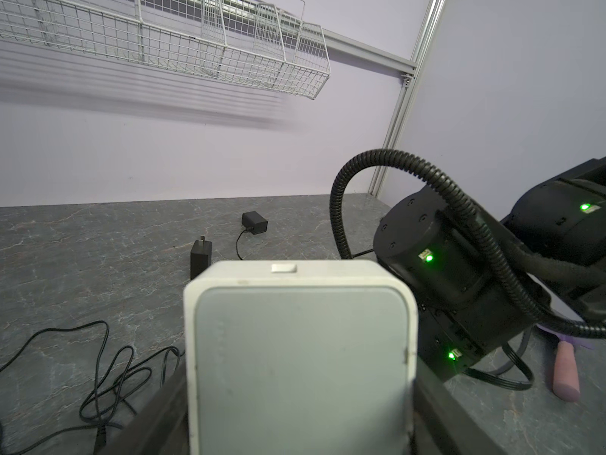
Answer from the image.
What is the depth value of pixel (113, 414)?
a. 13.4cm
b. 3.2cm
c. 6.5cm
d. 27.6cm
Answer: c. 6.5cm
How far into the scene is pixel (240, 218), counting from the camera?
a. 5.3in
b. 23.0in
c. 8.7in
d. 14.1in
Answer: b. 23.0in
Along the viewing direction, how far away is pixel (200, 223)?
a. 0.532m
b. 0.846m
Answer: a. 0.532m
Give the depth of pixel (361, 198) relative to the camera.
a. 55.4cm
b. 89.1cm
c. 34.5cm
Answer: b. 89.1cm
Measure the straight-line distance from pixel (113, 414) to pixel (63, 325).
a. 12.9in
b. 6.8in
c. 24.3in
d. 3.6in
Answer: a. 12.9in
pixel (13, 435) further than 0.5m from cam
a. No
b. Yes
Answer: a. No
